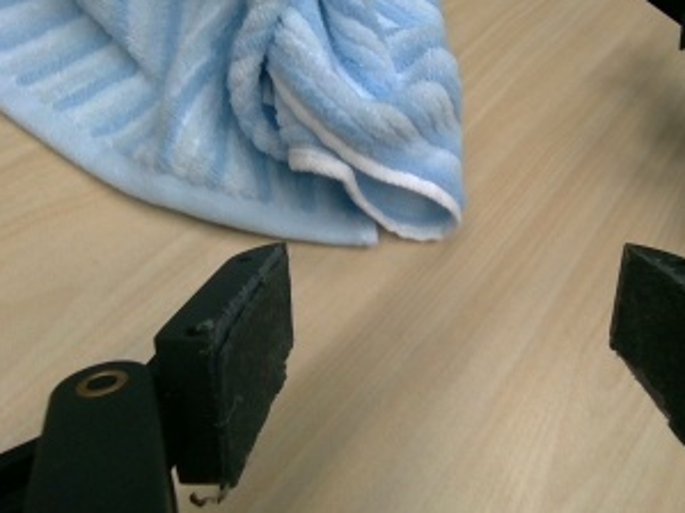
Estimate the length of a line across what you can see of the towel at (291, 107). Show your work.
Actual size ≈ 17.0 cm
Edges: (1, 107), (459, 107)
Apparent size = 459 - 1 = 458 px
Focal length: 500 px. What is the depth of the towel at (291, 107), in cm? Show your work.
Distance from the camera = focal length * actual size / apparent size = 500 * 17.0 / 458 = 18.6 cm
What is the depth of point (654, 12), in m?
0.381
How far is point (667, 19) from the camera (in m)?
0.382
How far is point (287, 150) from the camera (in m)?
0.188
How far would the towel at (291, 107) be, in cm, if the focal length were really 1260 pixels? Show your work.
Distance from the camera = focal length * actual size / apparent size = 1260 * 17.0 / 458 = 46.8 cm
